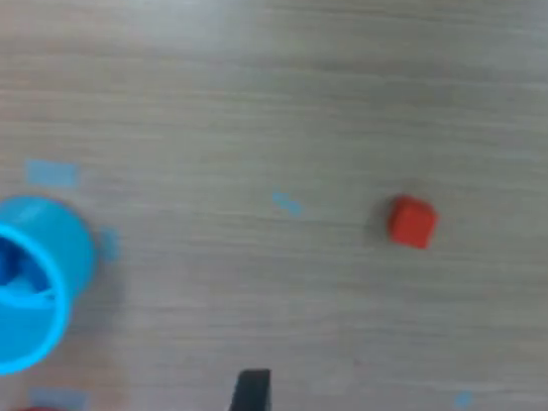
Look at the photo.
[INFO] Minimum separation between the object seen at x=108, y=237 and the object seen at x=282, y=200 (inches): 4.4 inches
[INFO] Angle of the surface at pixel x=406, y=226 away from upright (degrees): 84 degrees
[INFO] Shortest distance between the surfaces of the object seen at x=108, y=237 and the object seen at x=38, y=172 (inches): 1.3 inches
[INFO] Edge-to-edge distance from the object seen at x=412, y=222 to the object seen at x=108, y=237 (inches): 7.4 inches
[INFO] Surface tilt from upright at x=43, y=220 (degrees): 7 degrees
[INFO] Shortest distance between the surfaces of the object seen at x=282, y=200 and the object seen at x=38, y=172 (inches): 5.2 inches
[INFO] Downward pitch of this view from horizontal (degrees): 71 degrees
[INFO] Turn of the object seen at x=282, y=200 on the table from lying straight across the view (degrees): 35 degrees
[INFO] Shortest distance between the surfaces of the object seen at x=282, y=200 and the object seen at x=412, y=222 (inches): 2.4 inches
